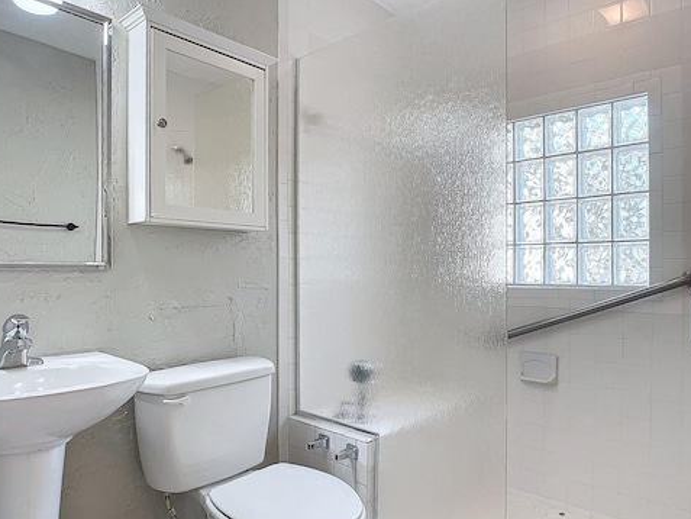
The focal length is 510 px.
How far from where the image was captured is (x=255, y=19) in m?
2.00

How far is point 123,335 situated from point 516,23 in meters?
2.15

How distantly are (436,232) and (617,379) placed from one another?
1136mm

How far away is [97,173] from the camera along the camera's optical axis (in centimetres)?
155

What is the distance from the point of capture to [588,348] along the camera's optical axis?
2.13m

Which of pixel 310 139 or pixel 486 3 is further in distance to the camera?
pixel 310 139

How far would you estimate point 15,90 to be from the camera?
1.43m

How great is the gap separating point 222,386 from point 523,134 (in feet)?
5.90

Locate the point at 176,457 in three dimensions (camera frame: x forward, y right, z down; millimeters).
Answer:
(1496, -489, 575)

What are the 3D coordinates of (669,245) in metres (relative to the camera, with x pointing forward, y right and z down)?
(1.93, 1.27, -0.05)

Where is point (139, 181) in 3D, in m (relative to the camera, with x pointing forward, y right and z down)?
(1.55, -0.60, -0.23)

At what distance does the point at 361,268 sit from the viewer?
5.97ft

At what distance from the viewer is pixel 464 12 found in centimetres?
150

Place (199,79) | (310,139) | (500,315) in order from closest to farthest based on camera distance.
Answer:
(500,315)
(199,79)
(310,139)

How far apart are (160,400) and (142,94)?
0.89 m

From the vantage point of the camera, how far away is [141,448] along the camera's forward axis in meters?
1.55

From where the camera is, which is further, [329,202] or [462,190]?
[329,202]

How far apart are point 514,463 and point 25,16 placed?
2.50 m

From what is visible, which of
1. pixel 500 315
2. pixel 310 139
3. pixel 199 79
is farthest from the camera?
pixel 310 139

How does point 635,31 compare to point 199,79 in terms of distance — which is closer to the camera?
point 199,79

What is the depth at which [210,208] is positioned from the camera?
1718 millimetres

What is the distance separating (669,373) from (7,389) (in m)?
2.16

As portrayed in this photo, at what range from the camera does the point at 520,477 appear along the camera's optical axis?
7.69 ft
